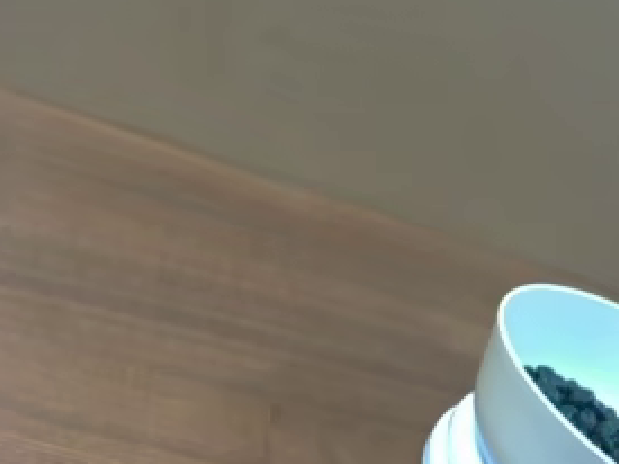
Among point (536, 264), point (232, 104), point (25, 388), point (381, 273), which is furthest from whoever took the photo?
point (536, 264)

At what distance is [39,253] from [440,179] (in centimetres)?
36.4

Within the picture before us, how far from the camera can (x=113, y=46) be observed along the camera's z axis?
0.583 m

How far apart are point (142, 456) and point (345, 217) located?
337 millimetres

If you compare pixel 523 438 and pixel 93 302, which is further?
pixel 93 302

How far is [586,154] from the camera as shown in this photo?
652 mm

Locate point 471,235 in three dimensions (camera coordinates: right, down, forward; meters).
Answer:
(0.152, 0.003, 0.689)

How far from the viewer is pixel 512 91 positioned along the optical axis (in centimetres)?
61.9

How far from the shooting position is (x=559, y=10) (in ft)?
1.920

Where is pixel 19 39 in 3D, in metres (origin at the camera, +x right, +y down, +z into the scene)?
(-0.233, -0.154, 0.576)

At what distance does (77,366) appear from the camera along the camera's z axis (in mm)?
365

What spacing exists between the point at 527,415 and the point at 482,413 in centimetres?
4.0

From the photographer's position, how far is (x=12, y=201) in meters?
0.461

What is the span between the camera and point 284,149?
0.636 metres

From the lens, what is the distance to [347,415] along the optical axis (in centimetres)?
41.2

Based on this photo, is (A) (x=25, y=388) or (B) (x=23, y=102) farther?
(B) (x=23, y=102)

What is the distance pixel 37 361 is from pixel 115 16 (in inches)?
12.53

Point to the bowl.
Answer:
[588,433]
